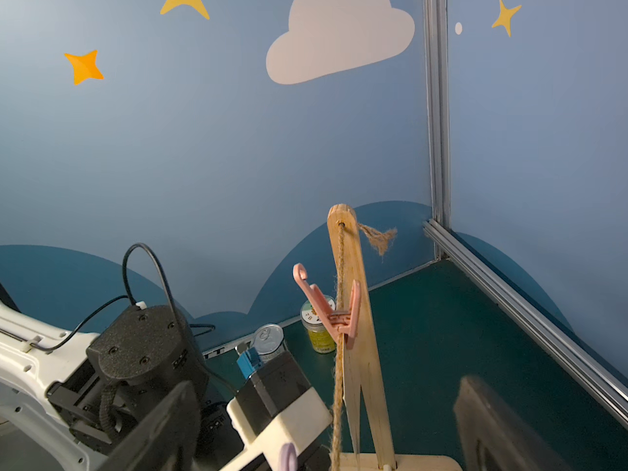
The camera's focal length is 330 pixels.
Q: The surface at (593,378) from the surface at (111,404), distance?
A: 64.1 centimetres
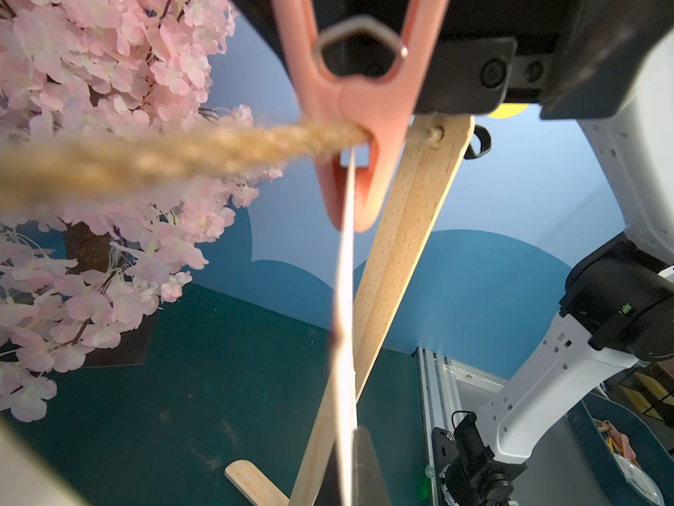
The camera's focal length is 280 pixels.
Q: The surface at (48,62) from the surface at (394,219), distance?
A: 30.7 centimetres
